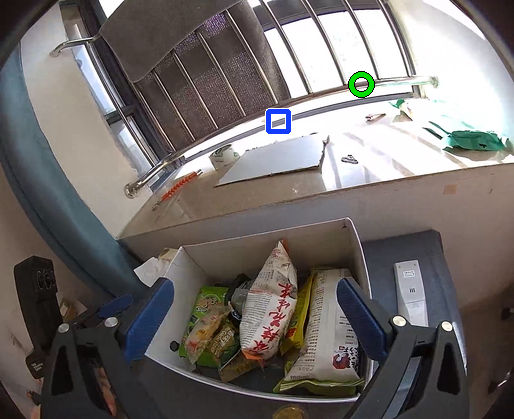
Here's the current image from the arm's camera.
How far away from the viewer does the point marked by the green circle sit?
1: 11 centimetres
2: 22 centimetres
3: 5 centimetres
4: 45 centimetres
4: 45 centimetres
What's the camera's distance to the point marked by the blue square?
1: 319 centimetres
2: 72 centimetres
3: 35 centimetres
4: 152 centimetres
2: 72 centimetres
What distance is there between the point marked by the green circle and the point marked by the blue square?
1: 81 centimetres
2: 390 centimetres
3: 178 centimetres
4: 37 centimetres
4: 37 centimetres
